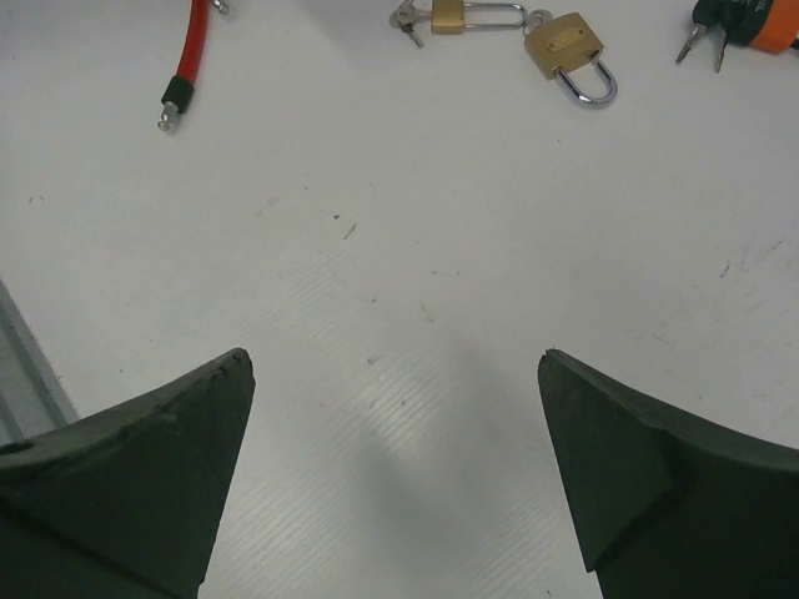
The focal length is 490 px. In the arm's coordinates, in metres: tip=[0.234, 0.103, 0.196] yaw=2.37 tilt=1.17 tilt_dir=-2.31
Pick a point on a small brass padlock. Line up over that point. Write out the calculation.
Small brass padlock: pixel (562, 44)
Spot straight below the gripper: (420, 407)
Gap right in the image ≈ 0.113 m
Gap up in the image ≈ 0.274 m
Image right, in the arm's axes = (cos(yaw), sin(yaw)) = (cos(2.37), sin(2.37)) = (-0.717, 0.697)
Image up, in the arm's axes = (-sin(yaw), cos(yaw)) = (-0.697, -0.717)
Move = gap right × image right + gap up × image up = 0.113 × (-0.717, 0.697) + 0.274 × (-0.697, -0.717) = (-0.272, -0.118) m
Target = tip + move = (0.234, 0.103) + (-0.272, -0.118) = (-0.038, -0.015) m
Distance to move = √((-0.272)² + (-0.118)²) = 0.296 m
Already lined up (within 0.02 m)? 0.296 ≥ 0.02, so no
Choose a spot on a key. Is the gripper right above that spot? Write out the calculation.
Key: pixel (705, 18)
Spot straight below the gripper: (420, 407)
Gap right in the image ≈ 0.223 m
Gap up in the image ≈ 0.290 m
Image right, in the arm's axes = (cos(yaw), sin(yaw)) = (cos(2.37), sin(2.37)) = (-0.717, 0.697)
Image up, in the arm's axes = (-sin(yaw), cos(yaw)) = (-0.697, -0.717)
Move = gap right × image right + gap up × image up = 0.223 × (-0.717, 0.697) + 0.290 × (-0.697, -0.717) = (-0.362, -0.052) m
Target = tip + move = (0.234, 0.103) + (-0.362, -0.052) = (-0.128, 0.051) m
Distance to move = √((-0.362)² + (-0.052)²) = 0.366 m
Lined up (within 0.02 m)? 0.366 ≥ 0.02, so no
